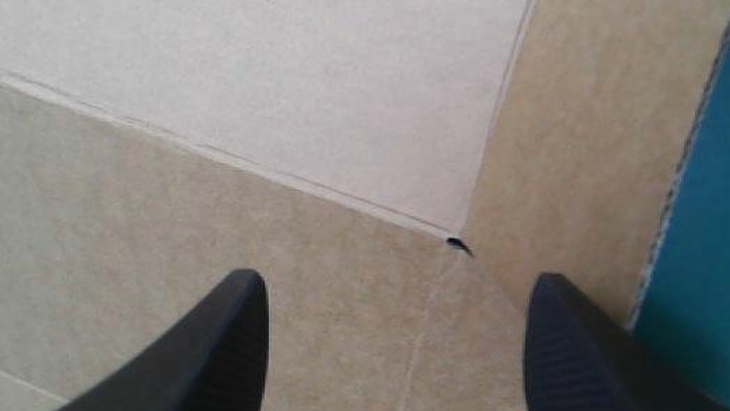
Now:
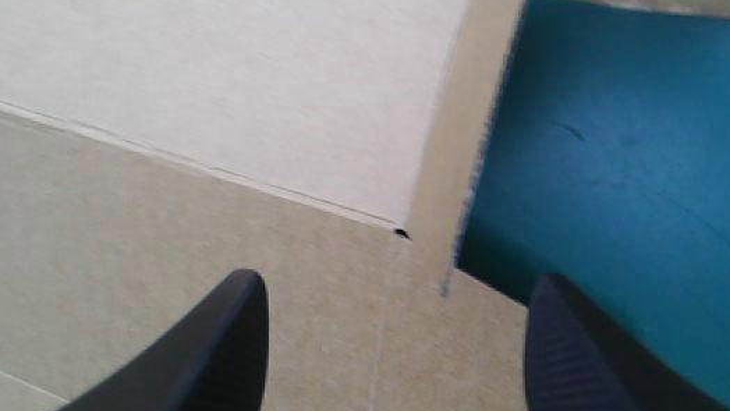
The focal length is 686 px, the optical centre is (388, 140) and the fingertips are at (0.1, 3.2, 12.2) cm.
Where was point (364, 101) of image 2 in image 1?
[406, 69]
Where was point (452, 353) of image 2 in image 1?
[505, 377]
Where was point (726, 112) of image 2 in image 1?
out of view
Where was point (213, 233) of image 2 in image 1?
[205, 223]
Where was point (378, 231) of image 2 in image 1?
[424, 239]
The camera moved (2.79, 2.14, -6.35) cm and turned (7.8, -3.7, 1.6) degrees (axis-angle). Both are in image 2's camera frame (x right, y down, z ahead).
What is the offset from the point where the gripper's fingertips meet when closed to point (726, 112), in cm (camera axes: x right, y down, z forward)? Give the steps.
Match in image 1: out of view, so can't triangulate
Depth ≈ 23.0 cm
Right of the camera = (x - centre x) * depth / focal length = (726 - 388) * 23.0 / 686 = 11.3 cm
Down from the camera = (y - centre y) * depth / focal length = (112 - 140) * 23.0 / 686 = -0.9 cm
From the fingertips = (right, down, depth) - fingertips = (11.3, -0.9, 23.0) - (0.1, 3.2, 12.2) = (11.2, -4.1, 10.8) cm
Between the fingers? no
